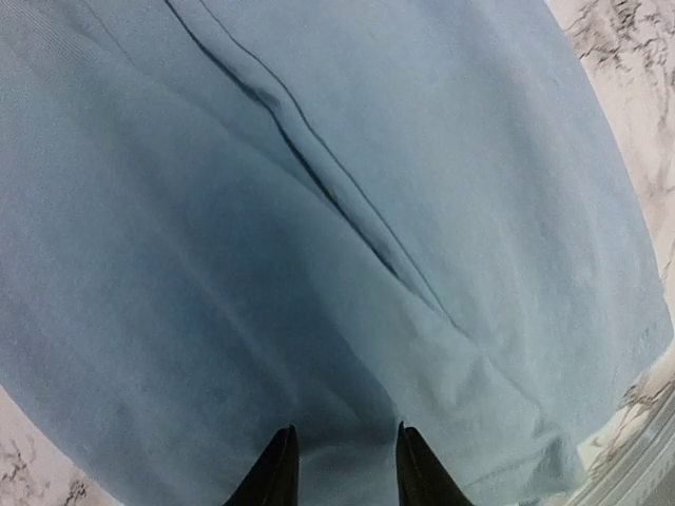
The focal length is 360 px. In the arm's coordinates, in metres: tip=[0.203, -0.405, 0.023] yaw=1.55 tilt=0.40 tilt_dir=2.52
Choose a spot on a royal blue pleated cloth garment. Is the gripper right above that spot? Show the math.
Royal blue pleated cloth garment: pixel (343, 220)
Going straight down, the gripper lands at: (343, 435)
Offset right in the image: about 0.001 m
Offset up in the image: about 0.063 m
Image right, in the arm's axes = (cos(yaw), sin(yaw)) = (cos(1.55), sin(1.55)) = (0.021, 1.000)
Image up, in the arm's axes = (-sin(yaw), cos(yaw)) = (-1.000, 0.021)
Move = offset right * image right + offset up * image up = 0.001 * (0.021, 1.000) + 0.063 * (-1.000, 0.021) = (-0.063, 0.002) m
Goal = tip + move = (0.203, -0.405) + (-0.063, 0.002) = (0.140, -0.403) m
Length of the move = sqrt((-0.063)^2 + 0.002^2) = 0.063 m
Lined up (within 0.02 m)? 0.063 >= 0.02, so no
